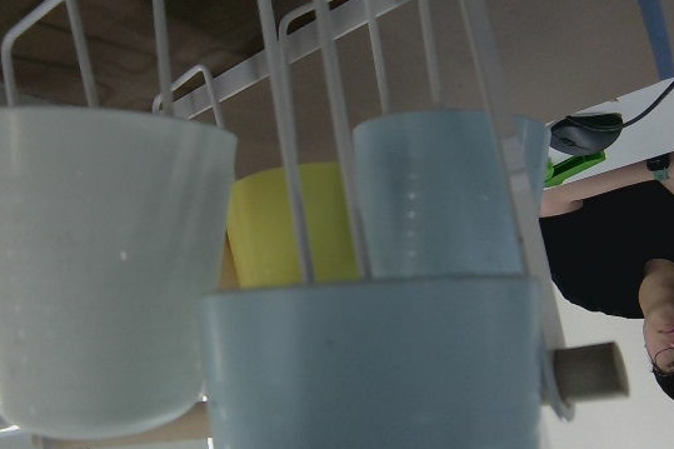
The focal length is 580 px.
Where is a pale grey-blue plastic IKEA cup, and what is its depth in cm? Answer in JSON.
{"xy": [374, 405], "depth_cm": 9.5}
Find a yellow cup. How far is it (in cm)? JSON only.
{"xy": [260, 218], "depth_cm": 23.7}
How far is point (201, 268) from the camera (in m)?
0.160
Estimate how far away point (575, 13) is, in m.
0.306
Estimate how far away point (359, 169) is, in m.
0.213
